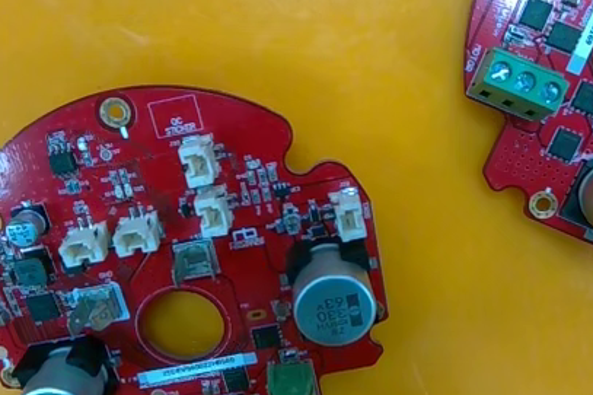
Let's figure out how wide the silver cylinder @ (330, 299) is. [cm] 1.5 centimeters
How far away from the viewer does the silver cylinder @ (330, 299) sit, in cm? 10.9 centimeters
